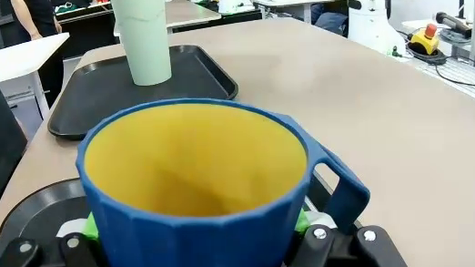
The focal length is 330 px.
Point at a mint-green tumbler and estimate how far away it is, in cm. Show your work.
Pixel: (138, 6)
Edges: (120, 39), (167, 31)
Size in pixels = √((167 - 120)² + (39 - 31)²) = 48 px
Actual size ≈ 7.5 cm
Distance = focal length × actual size / size in pixels = 330 × 7.5 / 48 = 51.6 cm
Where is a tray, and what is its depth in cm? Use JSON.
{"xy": [100, 88], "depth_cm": 54.1}
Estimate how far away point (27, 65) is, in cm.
88.8
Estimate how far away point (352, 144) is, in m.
0.30
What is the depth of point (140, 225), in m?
0.07
